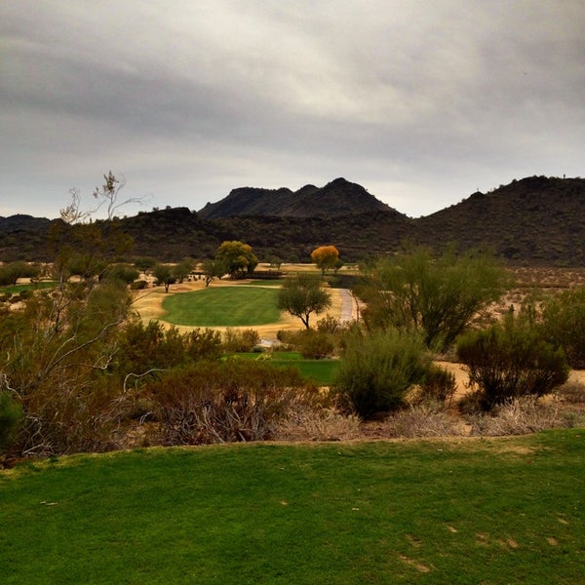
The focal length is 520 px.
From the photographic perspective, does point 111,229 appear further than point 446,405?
No

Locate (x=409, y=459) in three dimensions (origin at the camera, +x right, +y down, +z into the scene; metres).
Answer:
(1.69, 2.41, 7.44)

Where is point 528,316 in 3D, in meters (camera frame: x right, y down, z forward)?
(8.92, 0.90, 19.45)

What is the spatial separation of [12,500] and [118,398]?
4120 mm

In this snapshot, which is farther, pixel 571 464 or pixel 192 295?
pixel 192 295

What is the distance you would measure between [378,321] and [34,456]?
1748cm

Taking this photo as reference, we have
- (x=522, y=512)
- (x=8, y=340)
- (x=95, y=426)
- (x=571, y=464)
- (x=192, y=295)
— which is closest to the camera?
(x=522, y=512)

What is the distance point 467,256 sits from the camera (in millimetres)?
23078

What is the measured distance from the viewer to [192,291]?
7288 centimetres

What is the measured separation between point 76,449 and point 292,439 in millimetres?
3791

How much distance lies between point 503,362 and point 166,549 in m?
10.6

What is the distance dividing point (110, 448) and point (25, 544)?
4.14 metres

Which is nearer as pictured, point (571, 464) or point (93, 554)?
point (93, 554)

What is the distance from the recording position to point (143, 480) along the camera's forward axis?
668cm

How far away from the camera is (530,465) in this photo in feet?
23.7

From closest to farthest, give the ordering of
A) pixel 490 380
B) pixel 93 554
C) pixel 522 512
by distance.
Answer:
pixel 93 554, pixel 522 512, pixel 490 380

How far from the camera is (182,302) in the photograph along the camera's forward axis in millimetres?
59906

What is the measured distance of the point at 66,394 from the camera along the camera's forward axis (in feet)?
29.5

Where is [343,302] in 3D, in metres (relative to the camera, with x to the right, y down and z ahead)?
(6.18, 1.24, 62.28)

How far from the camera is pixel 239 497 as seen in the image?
20.2ft

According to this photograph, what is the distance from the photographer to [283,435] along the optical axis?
32.3ft

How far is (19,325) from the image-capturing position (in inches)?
472

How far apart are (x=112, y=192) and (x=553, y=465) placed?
8370 millimetres
